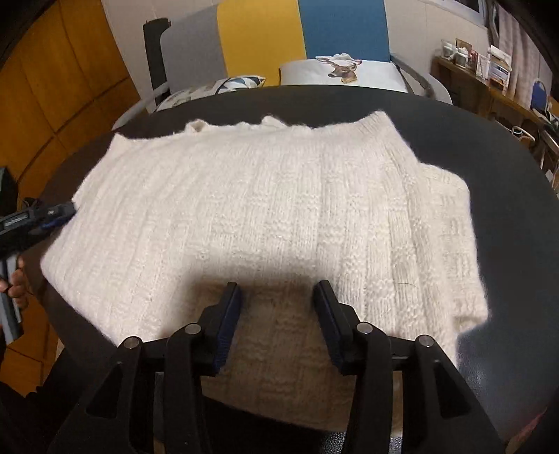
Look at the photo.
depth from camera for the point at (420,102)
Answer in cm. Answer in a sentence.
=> The range from the camera to the point at (420,102) is 28 cm.
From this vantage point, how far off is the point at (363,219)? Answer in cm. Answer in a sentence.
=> The estimated depth of the point at (363,219) from the camera is 15 cm.
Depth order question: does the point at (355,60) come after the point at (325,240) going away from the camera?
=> Yes.
